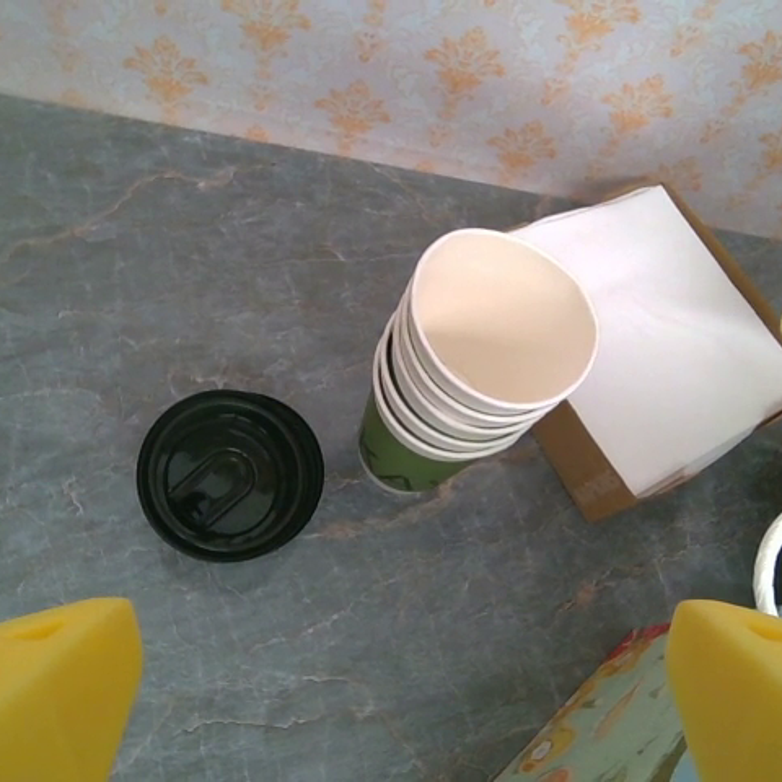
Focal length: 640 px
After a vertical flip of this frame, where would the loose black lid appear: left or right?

left

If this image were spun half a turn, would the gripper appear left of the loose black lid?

yes

